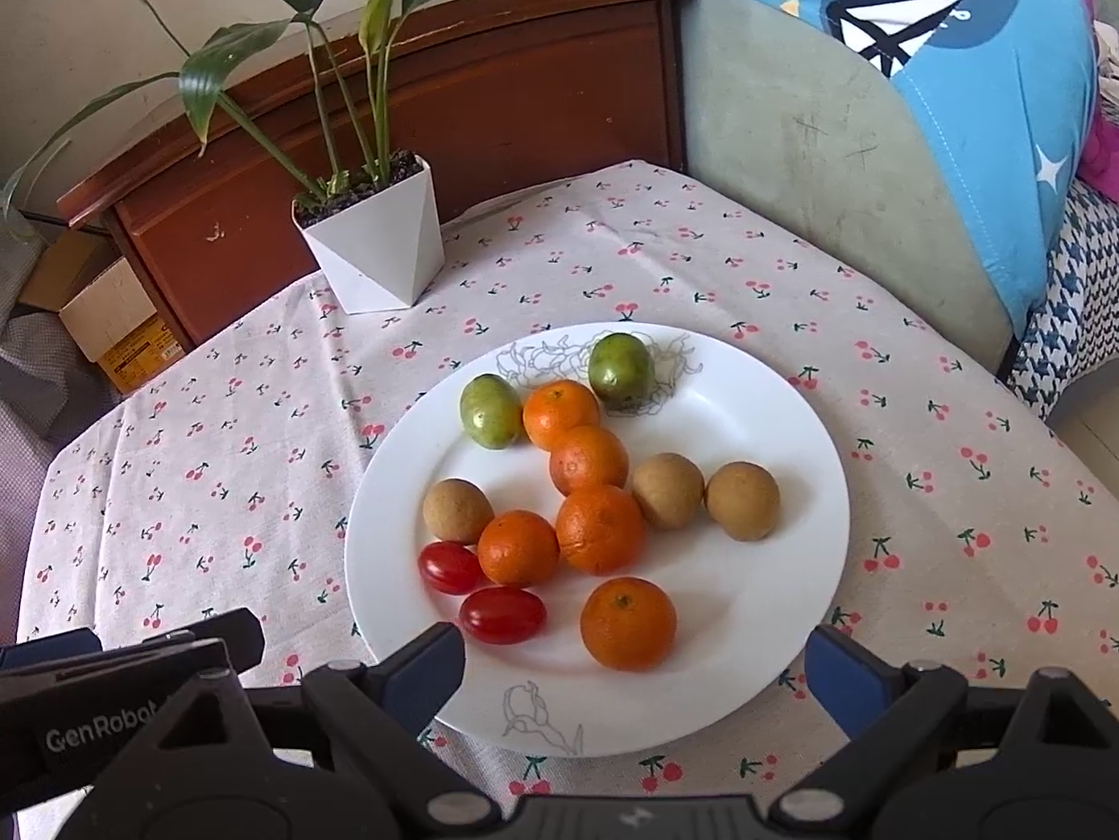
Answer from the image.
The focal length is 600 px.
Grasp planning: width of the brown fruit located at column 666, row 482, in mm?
Roughly 25 mm.

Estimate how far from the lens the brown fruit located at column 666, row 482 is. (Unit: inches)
8.5 in from the camera.

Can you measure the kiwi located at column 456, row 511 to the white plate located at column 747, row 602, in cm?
I'd say 11.4 cm.

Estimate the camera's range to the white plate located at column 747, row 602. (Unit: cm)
It's about 20.7 cm away.

